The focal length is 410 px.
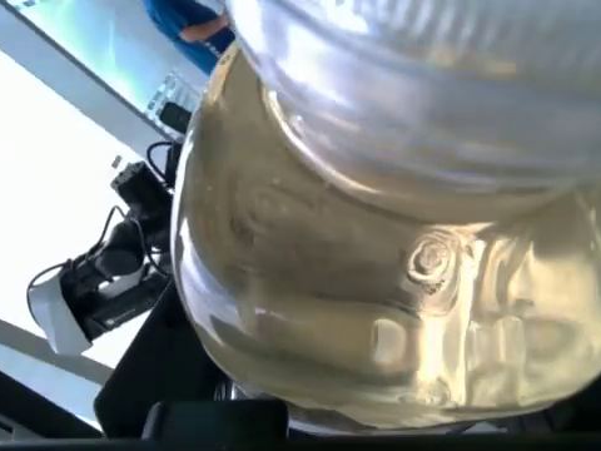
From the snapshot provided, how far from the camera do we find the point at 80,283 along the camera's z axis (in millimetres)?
666

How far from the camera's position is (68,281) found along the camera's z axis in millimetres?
660

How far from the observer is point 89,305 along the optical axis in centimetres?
66.1

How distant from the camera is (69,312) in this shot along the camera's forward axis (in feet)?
2.144
